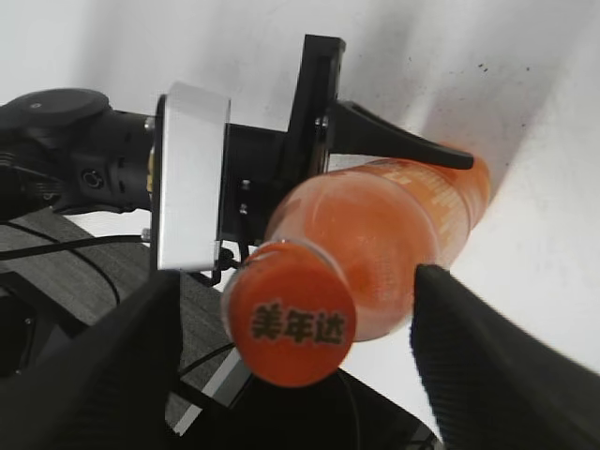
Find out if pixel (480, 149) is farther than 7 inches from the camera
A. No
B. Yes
B. Yes
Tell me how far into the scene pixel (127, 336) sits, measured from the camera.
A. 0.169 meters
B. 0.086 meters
B. 0.086 meters
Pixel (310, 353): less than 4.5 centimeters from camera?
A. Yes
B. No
B. No
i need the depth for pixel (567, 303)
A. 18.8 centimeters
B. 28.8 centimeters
B. 28.8 centimeters
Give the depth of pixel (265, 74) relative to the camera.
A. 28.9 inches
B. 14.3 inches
B. 14.3 inches
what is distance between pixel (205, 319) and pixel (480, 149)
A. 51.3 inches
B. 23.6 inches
A. 51.3 inches
